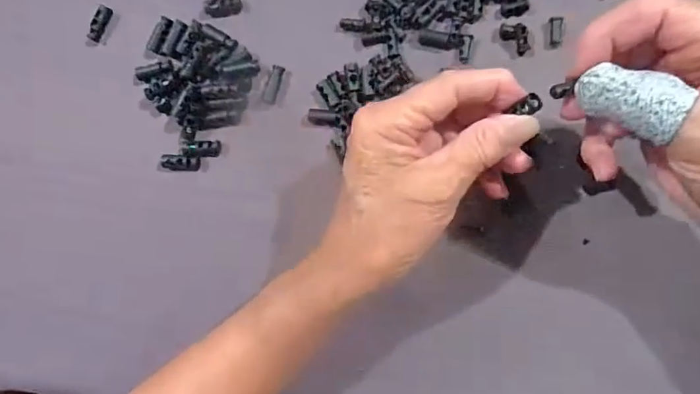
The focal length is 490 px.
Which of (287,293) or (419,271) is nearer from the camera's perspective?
(287,293)

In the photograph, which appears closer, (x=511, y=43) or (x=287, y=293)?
(x=287, y=293)

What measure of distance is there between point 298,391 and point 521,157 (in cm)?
18.9

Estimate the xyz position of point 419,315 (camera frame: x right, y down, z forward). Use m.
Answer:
(0.043, 0.073, 0.300)

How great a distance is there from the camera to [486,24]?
0.303 metres

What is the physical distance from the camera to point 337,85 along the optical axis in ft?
1.012

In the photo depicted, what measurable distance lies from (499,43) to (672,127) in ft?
0.450

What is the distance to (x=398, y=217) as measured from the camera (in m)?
0.222

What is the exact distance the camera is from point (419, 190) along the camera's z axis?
22.3cm

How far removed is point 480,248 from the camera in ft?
0.975

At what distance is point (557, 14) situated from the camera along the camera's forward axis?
0.974 feet

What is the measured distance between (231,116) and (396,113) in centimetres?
13.5

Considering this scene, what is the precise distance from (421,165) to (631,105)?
88mm

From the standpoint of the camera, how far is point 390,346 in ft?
0.985

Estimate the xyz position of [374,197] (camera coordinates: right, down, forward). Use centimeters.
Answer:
(1.1, 0.0, 22.4)

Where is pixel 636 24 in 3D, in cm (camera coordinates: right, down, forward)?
(11.8, -7.1, 20.0)

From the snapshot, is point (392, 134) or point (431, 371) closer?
point (392, 134)

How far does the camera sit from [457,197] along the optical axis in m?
0.226

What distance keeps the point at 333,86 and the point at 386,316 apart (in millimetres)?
148

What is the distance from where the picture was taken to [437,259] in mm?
302
